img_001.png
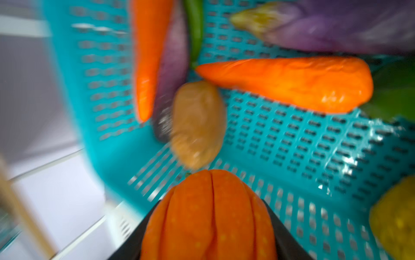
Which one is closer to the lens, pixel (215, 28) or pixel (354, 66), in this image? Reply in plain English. From the camera's viewpoint, the closer of pixel (215, 28) and pixel (354, 66) is pixel (354, 66).
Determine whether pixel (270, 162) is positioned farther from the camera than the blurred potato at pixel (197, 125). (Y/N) Y
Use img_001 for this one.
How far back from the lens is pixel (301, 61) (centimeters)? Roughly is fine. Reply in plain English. The camera is separated from pixel (301, 61) by 10 cm.
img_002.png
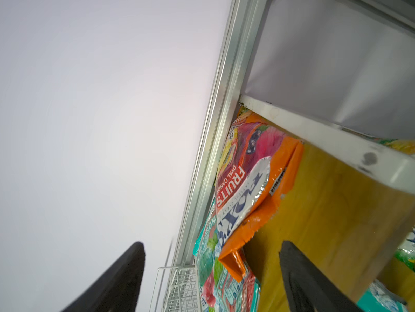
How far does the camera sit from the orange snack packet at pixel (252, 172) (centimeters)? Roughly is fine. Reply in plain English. Measured from the camera, the orange snack packet at pixel (252, 172) is 15 cm away.
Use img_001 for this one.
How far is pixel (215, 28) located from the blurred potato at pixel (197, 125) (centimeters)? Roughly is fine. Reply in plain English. Straight-line distance, pixel (215, 28) to the blurred potato at pixel (197, 125): 10 cm.
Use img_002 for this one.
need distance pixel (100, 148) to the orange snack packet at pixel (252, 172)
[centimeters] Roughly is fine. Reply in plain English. The straight-line distance between pixel (100, 148) and the orange snack packet at pixel (252, 172) is 22 cm.
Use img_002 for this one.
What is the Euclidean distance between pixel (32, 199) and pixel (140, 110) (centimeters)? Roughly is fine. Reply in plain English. Taking depth into account, pixel (32, 199) and pixel (140, 110) are 22 cm apart.
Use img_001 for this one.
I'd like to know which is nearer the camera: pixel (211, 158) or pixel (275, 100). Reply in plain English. Between pixel (211, 158) and pixel (275, 100), the one that comes first in depth is pixel (275, 100).
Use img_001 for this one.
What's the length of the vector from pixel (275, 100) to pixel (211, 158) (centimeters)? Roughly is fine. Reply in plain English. Taking depth into account, pixel (275, 100) and pixel (211, 158) are 8 cm apart.
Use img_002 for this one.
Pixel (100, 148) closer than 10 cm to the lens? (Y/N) N
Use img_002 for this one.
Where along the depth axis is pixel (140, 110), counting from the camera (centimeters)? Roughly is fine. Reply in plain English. The estimated depth of pixel (140, 110) from the camera is 24 cm.
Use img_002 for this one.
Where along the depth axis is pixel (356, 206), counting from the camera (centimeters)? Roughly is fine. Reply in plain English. Pixel (356, 206) sits 10 cm from the camera.
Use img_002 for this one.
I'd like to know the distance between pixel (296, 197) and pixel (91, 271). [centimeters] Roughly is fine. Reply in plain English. The straight-line distance between pixel (296, 197) and pixel (91, 271) is 43 cm.
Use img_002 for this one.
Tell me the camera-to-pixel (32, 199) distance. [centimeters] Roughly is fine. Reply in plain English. Along the camera's viewing axis, pixel (32, 199) is 28 cm out.
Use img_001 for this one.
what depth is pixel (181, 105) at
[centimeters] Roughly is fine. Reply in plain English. Along the camera's viewing axis, pixel (181, 105) is 14 cm out.
